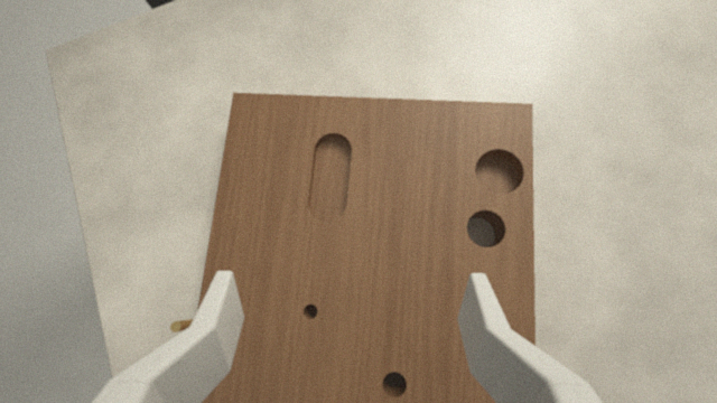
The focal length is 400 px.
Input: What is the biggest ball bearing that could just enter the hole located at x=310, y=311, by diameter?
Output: 0.008 m
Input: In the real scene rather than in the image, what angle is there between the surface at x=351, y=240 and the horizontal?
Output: 0°
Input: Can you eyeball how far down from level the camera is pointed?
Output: 76°
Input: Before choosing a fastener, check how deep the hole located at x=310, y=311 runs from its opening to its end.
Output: 0.012 m
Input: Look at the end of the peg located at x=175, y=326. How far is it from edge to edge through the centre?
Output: 0.005 m
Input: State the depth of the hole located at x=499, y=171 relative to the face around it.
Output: 0.011 m
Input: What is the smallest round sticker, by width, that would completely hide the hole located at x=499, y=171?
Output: 0.026 m
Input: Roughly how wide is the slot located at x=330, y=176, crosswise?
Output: 0.022 m
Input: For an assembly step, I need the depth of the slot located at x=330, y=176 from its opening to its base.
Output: 0.007 m
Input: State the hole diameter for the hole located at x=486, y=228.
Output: 0.020 m
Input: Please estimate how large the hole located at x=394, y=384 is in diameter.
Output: 0.012 m
